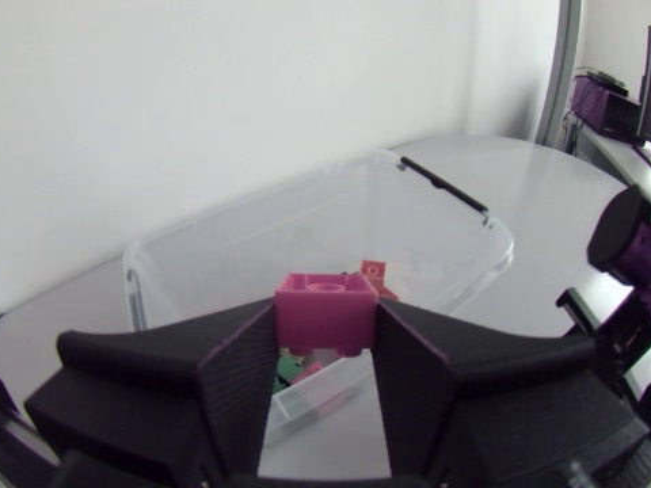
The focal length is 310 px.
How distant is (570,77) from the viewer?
56.1cm

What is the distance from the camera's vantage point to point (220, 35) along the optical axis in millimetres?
367

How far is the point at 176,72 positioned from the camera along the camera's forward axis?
36.7 cm

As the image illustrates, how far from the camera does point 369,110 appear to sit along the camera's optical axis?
0.610 meters

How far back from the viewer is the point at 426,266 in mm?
313

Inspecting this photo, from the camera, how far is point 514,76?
851 millimetres

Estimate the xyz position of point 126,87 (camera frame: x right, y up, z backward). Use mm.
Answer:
(-290, 221, -335)

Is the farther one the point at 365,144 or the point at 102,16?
the point at 365,144

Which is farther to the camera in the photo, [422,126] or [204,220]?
[422,126]

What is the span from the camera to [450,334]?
63 mm

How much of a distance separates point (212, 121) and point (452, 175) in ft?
1.599

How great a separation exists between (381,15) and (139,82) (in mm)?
465

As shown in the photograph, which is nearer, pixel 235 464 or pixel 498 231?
pixel 235 464

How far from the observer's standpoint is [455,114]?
0.778 m

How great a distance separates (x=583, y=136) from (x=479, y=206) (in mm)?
1274

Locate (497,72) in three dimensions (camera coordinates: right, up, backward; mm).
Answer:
(568, 552, -779)

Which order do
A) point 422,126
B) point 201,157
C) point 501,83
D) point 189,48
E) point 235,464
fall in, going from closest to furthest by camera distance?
point 235,464 < point 189,48 < point 201,157 < point 422,126 < point 501,83

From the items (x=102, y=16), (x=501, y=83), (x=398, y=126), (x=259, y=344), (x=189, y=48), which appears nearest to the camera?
(x=259, y=344)

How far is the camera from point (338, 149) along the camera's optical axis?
632 mm

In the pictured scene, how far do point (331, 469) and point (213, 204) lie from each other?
47.2 centimetres

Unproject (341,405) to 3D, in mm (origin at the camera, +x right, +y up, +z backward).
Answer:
(16, -172, -294)

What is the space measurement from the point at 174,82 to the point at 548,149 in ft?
3.142

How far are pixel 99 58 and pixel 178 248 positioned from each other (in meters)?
0.320
